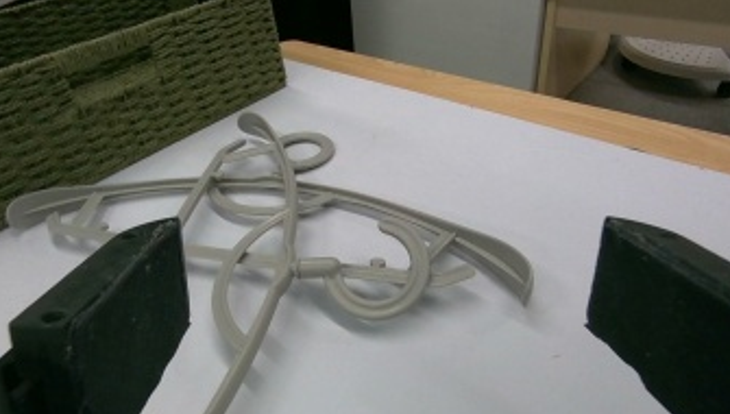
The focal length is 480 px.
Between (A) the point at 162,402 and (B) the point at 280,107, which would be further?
(B) the point at 280,107

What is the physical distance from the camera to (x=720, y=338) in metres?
0.07

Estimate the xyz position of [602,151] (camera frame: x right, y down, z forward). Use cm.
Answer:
(19.7, -4.6, 40.0)

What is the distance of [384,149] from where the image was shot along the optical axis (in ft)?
1.43

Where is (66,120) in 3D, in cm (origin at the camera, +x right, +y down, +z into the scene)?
(-26.3, -7.6, 40.5)

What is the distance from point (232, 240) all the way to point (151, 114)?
19.1cm

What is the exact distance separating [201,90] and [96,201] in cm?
15.9

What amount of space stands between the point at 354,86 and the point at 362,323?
33.9 centimetres

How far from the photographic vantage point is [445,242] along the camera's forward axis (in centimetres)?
31.6

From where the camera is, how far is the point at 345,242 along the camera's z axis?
34.4cm

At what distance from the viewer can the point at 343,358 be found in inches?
10.56

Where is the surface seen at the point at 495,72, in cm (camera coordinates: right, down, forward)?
(43.3, -44.6, 159.3)

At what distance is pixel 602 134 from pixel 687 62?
149.2 cm

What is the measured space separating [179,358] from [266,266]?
0.08 metres

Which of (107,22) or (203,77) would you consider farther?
(107,22)

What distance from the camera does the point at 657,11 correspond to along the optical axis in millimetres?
1254

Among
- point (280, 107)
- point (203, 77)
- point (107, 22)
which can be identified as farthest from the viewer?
point (107, 22)

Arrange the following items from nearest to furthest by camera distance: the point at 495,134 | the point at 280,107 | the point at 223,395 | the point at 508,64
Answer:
the point at 223,395 < the point at 495,134 < the point at 280,107 < the point at 508,64

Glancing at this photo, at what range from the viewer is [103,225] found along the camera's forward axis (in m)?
0.39

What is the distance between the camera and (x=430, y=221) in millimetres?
337

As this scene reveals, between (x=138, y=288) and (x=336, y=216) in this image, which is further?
(x=336, y=216)

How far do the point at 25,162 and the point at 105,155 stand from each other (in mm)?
66

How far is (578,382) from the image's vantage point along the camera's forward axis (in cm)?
24.5
